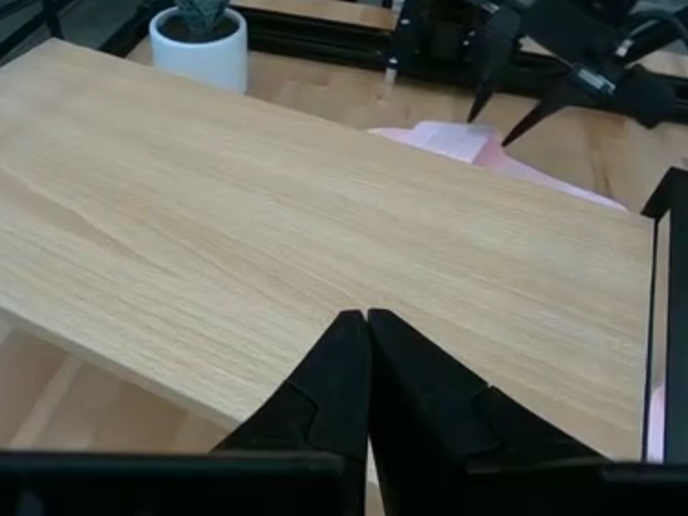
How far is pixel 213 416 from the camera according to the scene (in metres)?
0.228

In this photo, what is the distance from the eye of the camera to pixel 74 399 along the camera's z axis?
0.378 metres

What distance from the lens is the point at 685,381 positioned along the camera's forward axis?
22.5cm

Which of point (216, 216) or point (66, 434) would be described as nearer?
point (216, 216)

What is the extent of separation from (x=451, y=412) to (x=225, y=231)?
23.7cm

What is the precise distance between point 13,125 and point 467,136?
1.157ft

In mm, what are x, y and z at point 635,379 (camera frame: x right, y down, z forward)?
(121, 50, 257)

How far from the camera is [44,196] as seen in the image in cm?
29.5

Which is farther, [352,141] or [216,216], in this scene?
[352,141]

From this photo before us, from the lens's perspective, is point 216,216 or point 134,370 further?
point 216,216

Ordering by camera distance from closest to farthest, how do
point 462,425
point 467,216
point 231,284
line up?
point 462,425, point 231,284, point 467,216

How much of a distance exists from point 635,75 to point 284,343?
13.54 inches

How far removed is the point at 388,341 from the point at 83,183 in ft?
0.865

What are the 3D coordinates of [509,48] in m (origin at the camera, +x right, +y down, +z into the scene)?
(0.128, -0.163, 0.464)

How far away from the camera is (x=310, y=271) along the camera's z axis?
0.281 meters

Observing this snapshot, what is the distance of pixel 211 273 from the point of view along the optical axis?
0.273 m

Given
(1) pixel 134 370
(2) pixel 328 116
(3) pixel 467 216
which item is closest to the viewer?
(1) pixel 134 370

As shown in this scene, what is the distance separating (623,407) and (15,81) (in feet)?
1.278

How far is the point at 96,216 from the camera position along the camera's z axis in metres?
0.289

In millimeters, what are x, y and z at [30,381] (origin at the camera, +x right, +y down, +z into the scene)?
(-210, 83, 383)

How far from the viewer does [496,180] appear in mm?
344

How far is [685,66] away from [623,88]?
1.461 ft

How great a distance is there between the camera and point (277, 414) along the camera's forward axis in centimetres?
6.8
